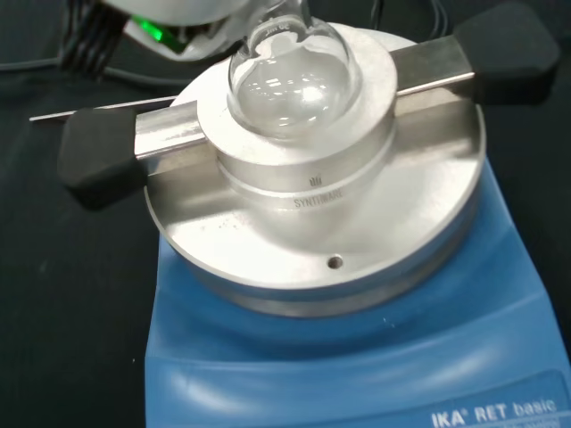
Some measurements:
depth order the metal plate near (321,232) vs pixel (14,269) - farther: Pixel (14,269).
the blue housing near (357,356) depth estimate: 0.22 m.
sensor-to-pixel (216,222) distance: 0.23 m.
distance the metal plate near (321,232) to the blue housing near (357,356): 0.05 m.
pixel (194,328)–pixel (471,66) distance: 0.16 m.
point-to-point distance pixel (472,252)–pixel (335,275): 0.07 m.
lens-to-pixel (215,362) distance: 0.23 m.
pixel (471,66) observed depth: 0.21 m.
